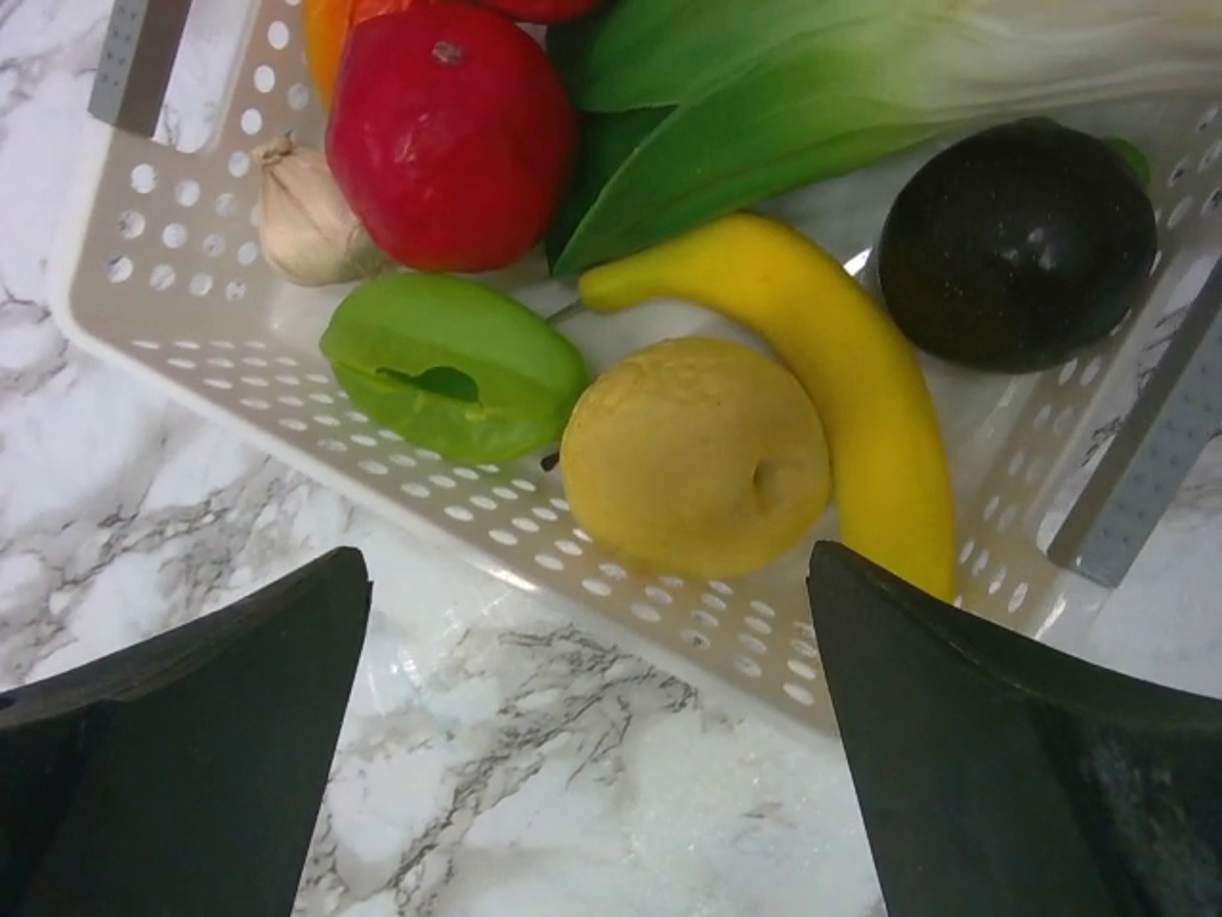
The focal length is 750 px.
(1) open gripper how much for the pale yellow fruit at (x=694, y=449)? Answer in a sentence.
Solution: Side to side, the width of the pale yellow fruit at (x=694, y=449) is about 7.2 cm.
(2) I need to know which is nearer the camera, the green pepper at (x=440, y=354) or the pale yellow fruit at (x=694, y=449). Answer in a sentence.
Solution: Looking at the green pepper at (x=440, y=354) and the pale yellow fruit at (x=694, y=449), what sits nearer the lens is the pale yellow fruit.
